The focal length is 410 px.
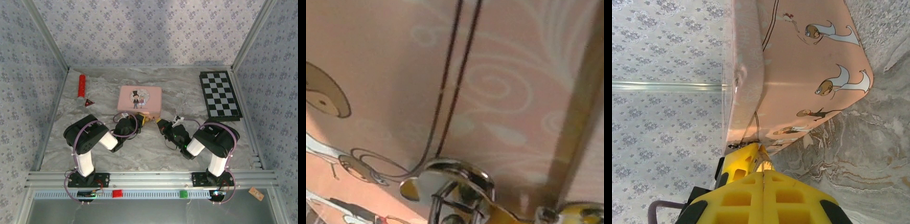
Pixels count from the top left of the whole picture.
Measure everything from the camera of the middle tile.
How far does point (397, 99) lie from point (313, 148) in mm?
36

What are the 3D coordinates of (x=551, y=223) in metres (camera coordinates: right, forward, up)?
(0.019, 0.080, -0.022)

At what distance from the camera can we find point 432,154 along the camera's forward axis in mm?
79

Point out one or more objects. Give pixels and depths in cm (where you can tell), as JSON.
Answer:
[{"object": "thin silvery shackle", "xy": [436, 219]}, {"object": "silvery metal hasp", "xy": [461, 185], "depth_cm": 7.9}]

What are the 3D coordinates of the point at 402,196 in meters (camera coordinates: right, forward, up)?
(-0.013, 0.099, -0.020)

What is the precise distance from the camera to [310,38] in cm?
6.2

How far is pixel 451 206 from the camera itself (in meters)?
0.082

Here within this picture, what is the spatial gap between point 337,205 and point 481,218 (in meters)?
0.057

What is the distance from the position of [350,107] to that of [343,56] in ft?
0.045

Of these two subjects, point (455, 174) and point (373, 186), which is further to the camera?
point (373, 186)

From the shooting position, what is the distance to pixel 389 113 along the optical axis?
7.2 centimetres

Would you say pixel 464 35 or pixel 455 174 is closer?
pixel 464 35

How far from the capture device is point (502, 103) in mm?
61

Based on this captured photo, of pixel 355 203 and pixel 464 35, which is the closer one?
pixel 464 35

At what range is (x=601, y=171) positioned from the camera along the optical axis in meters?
0.066

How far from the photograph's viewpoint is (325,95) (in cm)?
7.4

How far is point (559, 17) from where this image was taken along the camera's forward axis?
0.157 ft
